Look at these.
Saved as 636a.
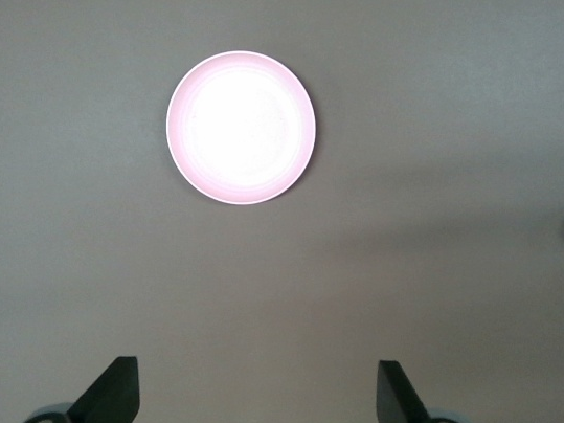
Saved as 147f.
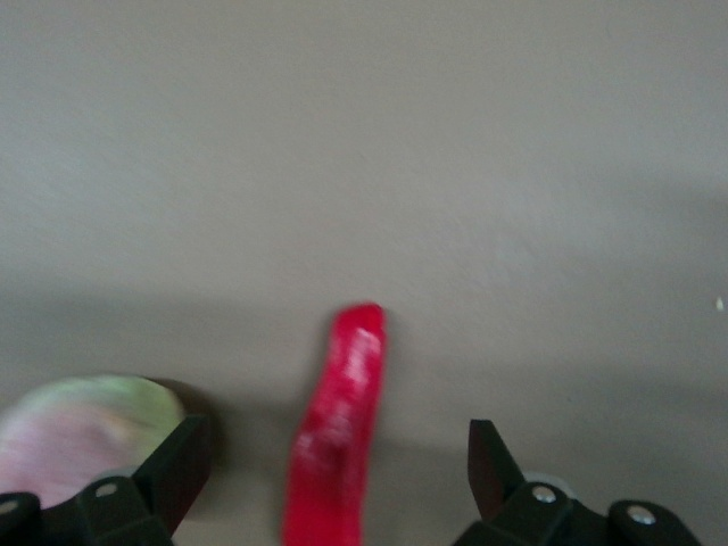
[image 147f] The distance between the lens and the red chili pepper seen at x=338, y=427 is 20.8 centimetres.
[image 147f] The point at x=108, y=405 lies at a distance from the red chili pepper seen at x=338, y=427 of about 10.0 centimetres.
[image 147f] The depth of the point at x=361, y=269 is 23.8 centimetres.
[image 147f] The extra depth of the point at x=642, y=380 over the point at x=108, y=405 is 6.6 centimetres.
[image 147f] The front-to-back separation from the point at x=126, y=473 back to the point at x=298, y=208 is 6.3 centimetres.
